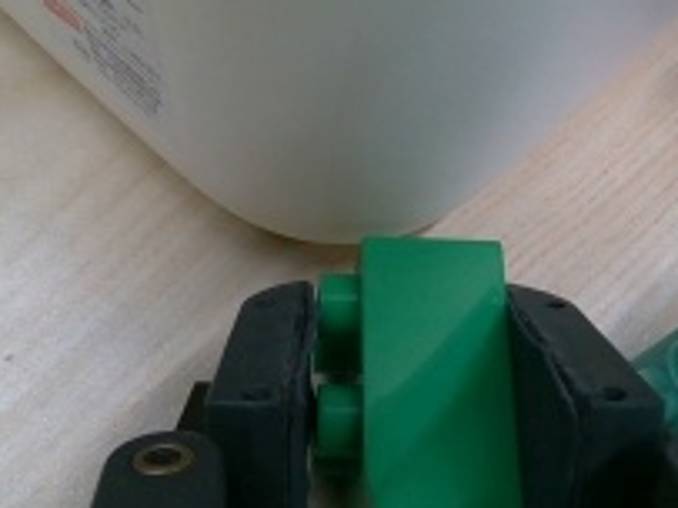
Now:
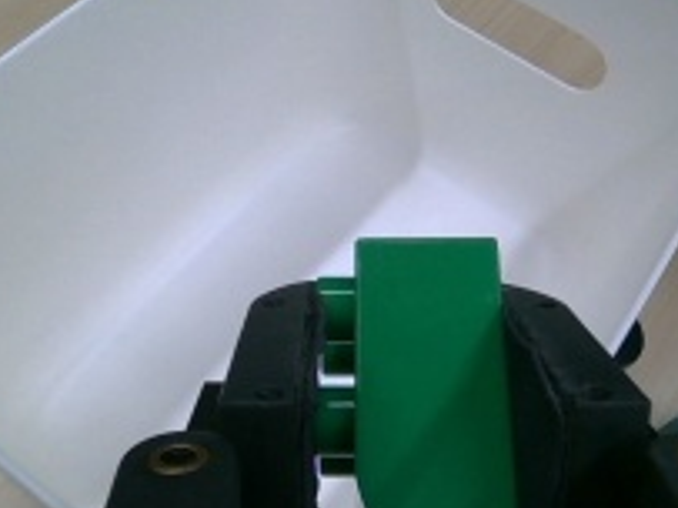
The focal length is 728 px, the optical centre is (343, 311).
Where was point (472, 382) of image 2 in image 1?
moved
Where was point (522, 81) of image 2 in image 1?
out of view
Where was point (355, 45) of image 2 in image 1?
out of view
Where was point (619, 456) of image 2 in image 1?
on the gripper
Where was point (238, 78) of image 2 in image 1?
out of view
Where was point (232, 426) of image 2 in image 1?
on the gripper
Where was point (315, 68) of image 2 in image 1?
out of view
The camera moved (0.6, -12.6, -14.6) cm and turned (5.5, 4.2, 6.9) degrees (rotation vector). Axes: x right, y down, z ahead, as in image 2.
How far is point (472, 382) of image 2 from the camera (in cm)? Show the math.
Match in image 1: it moved, so can't triangulate
Depth by eye ≈ 9.6 cm
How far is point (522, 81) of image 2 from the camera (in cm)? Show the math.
Match in image 1: out of view, so can't triangulate
Depth by eye ≈ 31.9 cm
